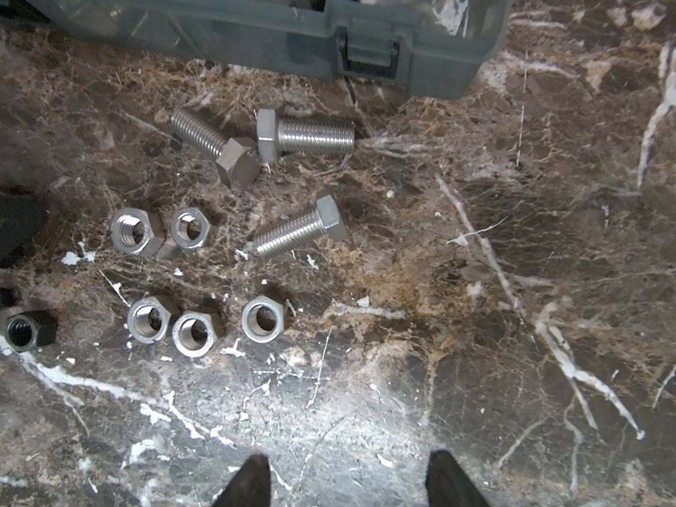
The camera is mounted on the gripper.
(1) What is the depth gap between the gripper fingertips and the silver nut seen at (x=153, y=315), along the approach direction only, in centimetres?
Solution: 10 cm in the pointing direction.
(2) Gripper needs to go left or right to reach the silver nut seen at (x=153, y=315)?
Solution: The silver nut seen at (x=153, y=315)? left.
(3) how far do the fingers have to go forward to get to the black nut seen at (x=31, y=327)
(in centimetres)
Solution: I'd say 9 cm.
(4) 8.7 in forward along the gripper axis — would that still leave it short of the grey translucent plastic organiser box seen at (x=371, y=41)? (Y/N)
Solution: N
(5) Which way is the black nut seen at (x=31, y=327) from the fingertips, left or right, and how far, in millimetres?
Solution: Estimate: 183 mm left.
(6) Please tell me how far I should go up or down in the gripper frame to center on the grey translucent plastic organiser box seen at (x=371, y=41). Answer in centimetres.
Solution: It's 11 cm up in the gripper's frame.
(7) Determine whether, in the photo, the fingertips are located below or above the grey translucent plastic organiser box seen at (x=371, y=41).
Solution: In the photo, the fingertips are below the grey translucent plastic organiser box seen at (x=371, y=41).
